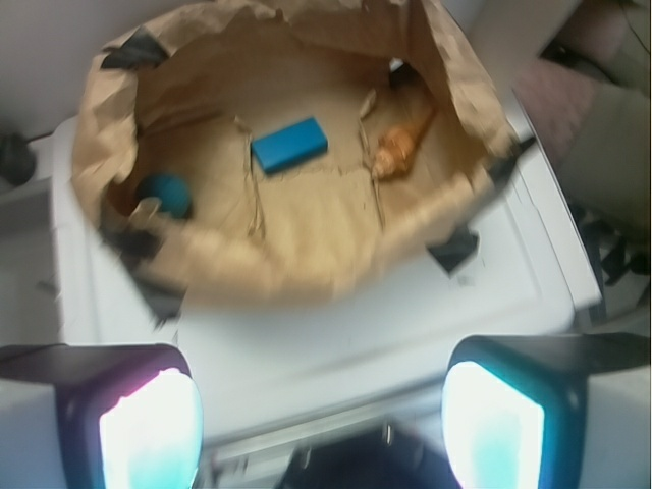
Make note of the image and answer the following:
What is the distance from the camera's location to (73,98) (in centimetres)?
28.4

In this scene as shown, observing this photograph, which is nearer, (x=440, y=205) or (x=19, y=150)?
(x=440, y=205)

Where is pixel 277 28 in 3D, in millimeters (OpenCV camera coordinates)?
(-24, -168, 246)

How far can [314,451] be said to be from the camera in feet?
0.700

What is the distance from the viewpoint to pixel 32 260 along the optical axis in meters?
0.278

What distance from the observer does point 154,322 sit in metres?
0.258

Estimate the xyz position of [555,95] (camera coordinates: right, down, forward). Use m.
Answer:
(0.318, -0.200, 0.406)

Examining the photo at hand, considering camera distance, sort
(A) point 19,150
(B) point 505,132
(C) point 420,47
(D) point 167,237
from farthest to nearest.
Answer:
(A) point 19,150
(C) point 420,47
(B) point 505,132
(D) point 167,237

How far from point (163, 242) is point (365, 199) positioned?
0.183 m

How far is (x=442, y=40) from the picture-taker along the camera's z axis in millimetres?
196

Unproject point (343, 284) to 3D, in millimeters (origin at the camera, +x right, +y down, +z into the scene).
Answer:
(14, 15, 141)

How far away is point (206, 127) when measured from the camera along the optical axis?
28.7 centimetres

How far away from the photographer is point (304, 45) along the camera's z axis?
271mm

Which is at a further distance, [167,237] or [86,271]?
[86,271]

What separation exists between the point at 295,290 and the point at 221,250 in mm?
36

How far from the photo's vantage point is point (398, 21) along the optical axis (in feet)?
0.719

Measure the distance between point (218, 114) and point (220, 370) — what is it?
214 millimetres

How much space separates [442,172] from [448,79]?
0.101 meters

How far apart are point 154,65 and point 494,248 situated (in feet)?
0.937

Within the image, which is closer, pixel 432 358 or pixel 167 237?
pixel 167 237

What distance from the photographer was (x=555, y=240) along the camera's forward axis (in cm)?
27.9

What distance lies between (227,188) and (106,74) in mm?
119

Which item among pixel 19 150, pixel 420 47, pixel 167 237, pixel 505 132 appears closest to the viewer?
pixel 167 237
